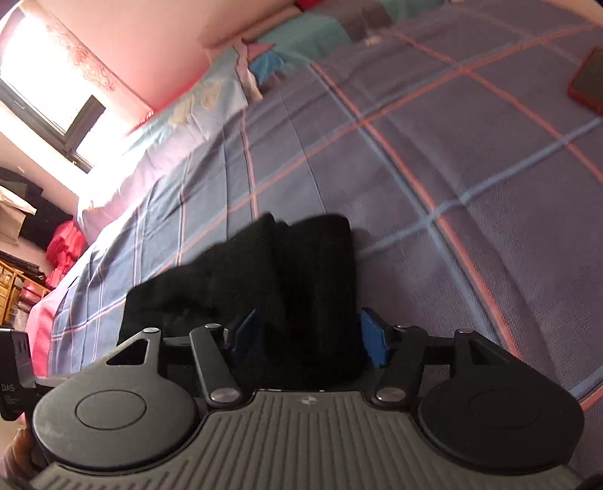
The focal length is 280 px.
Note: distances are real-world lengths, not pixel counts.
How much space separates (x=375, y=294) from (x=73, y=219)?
2529 millimetres

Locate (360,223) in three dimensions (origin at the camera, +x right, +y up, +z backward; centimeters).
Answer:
(4.2, 1.7, -22.7)

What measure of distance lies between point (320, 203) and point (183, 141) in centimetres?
81.8

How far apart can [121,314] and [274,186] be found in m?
0.364

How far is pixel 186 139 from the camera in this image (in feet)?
2.842

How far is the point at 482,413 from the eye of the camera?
0.044 m

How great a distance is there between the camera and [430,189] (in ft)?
0.676

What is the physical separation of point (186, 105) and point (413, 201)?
3.148ft

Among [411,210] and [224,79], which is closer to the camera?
[411,210]

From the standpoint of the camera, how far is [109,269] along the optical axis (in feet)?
1.668

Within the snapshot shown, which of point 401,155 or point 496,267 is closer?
point 496,267

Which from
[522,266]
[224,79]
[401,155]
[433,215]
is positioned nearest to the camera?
[522,266]

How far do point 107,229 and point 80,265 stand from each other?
18.6 centimetres

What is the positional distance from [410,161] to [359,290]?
12.4 cm

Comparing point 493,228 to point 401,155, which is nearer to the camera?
point 493,228

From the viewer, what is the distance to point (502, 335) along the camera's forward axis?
129 millimetres

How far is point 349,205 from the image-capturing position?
0.242 metres

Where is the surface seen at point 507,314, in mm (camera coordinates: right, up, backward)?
(118, -41, -132)

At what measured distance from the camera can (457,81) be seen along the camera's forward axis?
0.805 feet

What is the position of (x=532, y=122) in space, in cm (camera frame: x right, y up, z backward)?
(20.3, 11.1, -17.7)

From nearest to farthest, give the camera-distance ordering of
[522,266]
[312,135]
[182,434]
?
[182,434], [522,266], [312,135]

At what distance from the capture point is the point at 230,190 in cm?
36.8

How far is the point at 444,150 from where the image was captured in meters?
0.216
